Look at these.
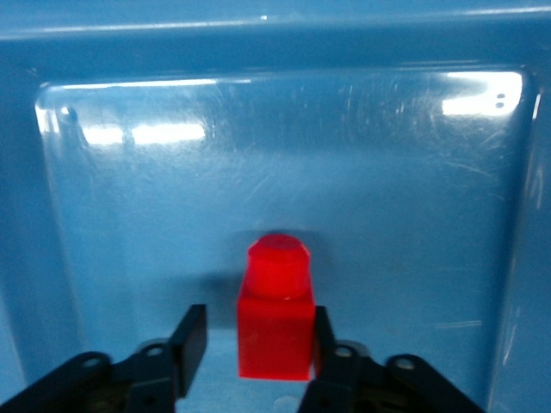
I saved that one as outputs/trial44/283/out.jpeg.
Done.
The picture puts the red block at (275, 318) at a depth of thirteen centimetres.
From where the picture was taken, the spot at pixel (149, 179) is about fifteen centimetres away.
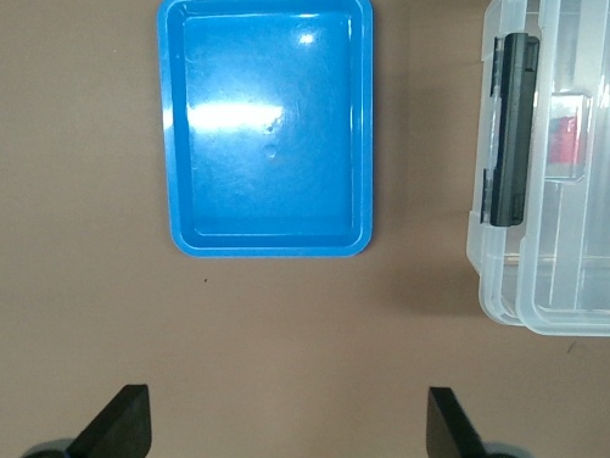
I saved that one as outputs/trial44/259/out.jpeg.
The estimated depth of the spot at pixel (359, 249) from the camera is sixty-one centimetres.
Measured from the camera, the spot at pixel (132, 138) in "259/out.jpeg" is sixty-three centimetres away.
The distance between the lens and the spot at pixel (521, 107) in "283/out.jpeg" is fourteen centimetres.
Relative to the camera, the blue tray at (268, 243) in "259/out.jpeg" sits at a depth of sixty-three centimetres.
